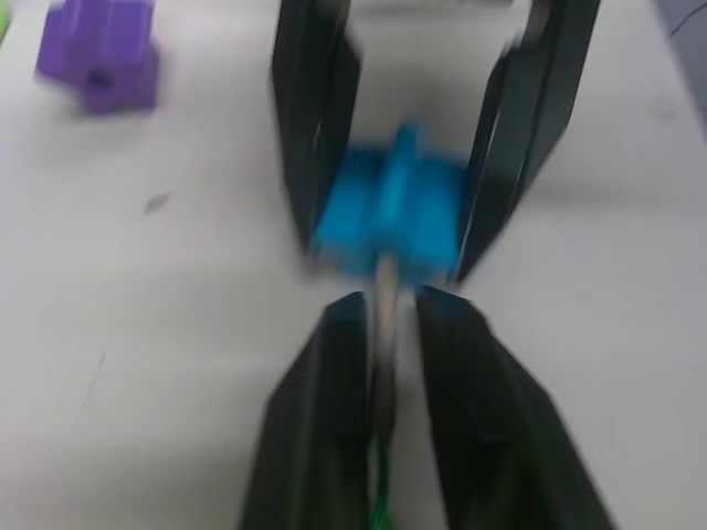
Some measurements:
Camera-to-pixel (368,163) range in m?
roughly 0.110 meters

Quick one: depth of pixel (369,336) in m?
roughly 0.098 meters

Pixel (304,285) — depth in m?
roughly 0.114 meters

